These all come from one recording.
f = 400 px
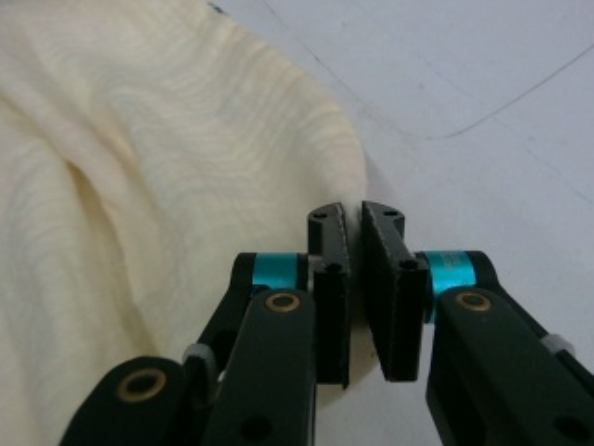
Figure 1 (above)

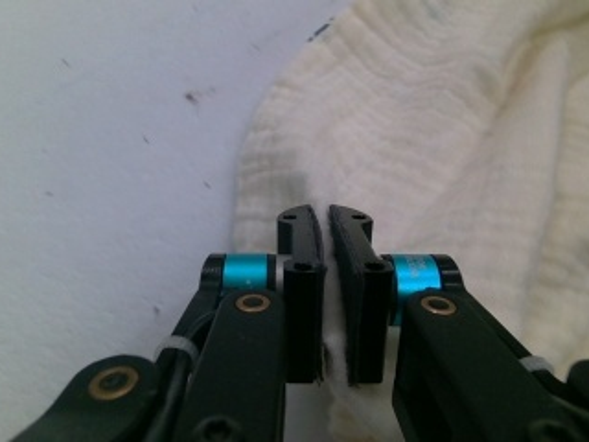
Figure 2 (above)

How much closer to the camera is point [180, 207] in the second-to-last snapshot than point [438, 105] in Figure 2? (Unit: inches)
1.0 in.
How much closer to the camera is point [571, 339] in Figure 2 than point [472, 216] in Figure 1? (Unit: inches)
1.8 in.
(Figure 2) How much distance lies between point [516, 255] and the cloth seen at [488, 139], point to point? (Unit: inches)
2.4 in.
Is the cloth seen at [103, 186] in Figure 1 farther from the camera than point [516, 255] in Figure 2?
Yep.
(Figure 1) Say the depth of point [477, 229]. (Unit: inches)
5.7 in.
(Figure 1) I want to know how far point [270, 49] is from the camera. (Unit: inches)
6.8 in.
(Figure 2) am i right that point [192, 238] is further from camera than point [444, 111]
Nope.
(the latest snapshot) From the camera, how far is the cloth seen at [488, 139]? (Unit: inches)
6.0 in.
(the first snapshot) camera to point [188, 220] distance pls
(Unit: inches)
5.3 in.
